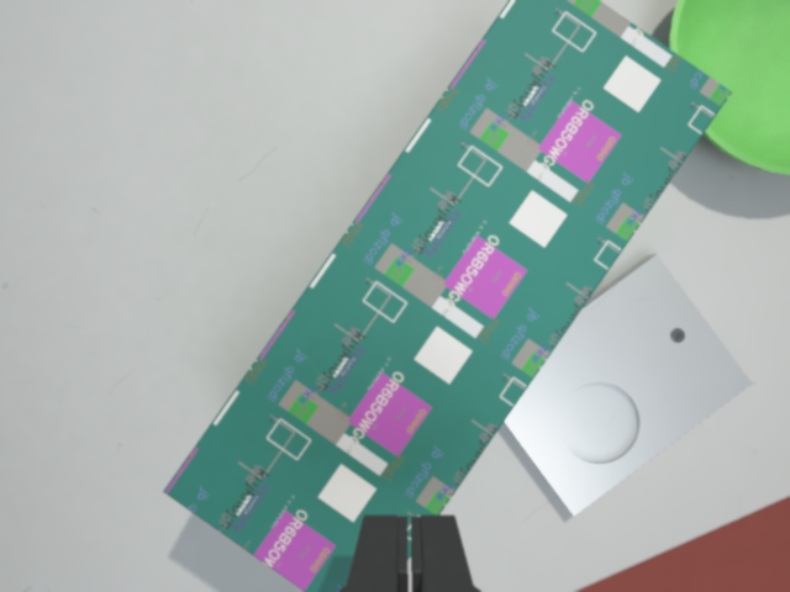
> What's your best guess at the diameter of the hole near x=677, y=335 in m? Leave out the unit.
0.007
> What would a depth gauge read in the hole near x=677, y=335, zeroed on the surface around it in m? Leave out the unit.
0.007
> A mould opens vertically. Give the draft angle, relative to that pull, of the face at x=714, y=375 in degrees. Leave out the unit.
90
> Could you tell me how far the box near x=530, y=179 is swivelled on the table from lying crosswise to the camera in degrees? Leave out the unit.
55
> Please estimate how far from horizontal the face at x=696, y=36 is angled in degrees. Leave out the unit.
30
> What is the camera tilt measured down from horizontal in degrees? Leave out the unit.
89
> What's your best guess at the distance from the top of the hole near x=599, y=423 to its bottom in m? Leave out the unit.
0.003
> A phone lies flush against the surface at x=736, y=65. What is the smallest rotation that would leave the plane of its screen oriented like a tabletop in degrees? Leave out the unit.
0
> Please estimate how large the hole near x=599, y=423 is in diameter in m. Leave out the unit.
0.038
